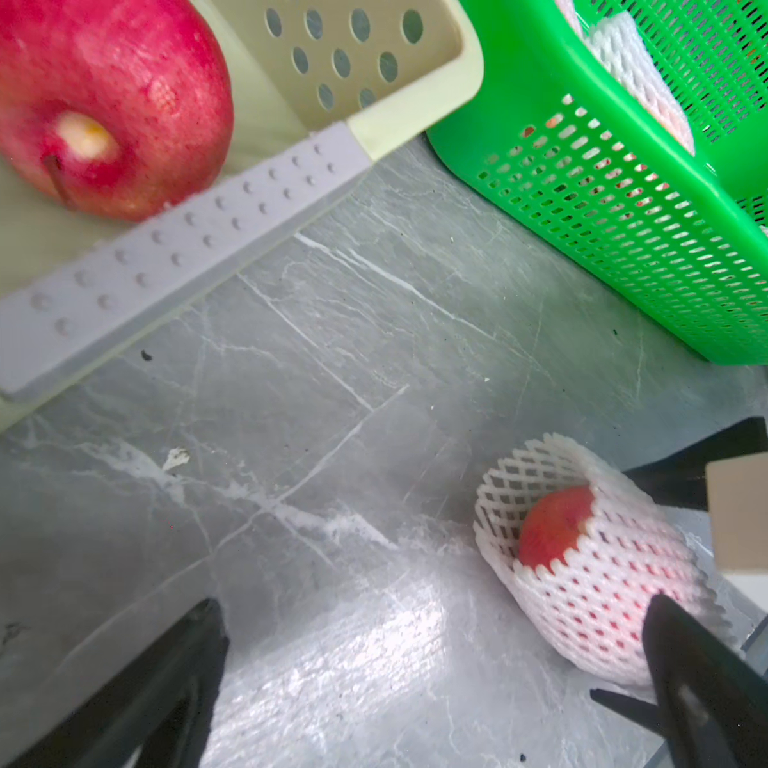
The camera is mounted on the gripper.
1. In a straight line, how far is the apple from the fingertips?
75 millimetres
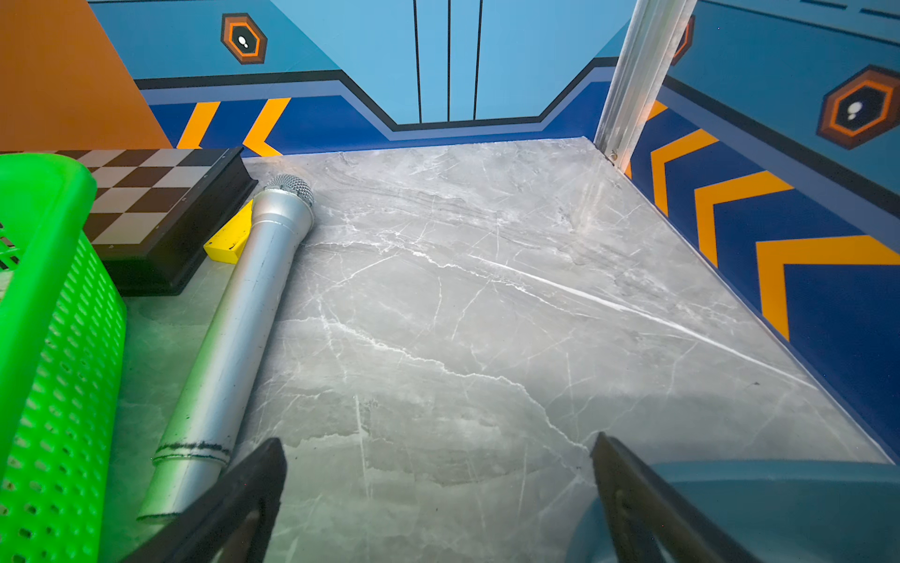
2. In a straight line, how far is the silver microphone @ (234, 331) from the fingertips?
155 millimetres
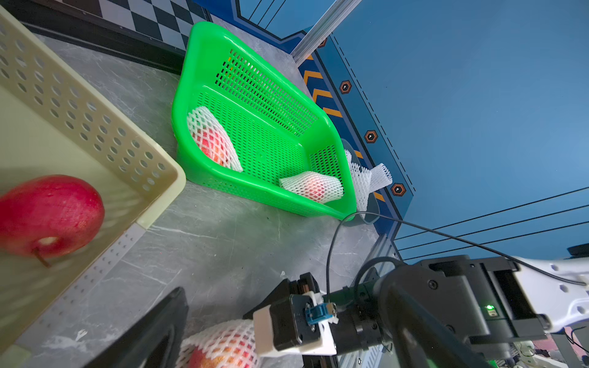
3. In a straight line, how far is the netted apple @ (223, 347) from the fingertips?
148 millimetres
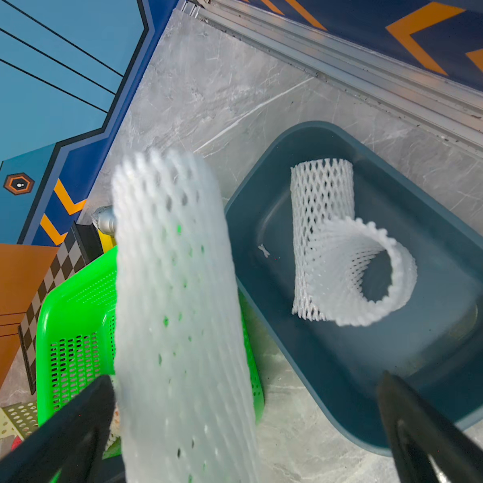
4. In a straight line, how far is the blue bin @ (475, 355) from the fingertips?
218 millimetres
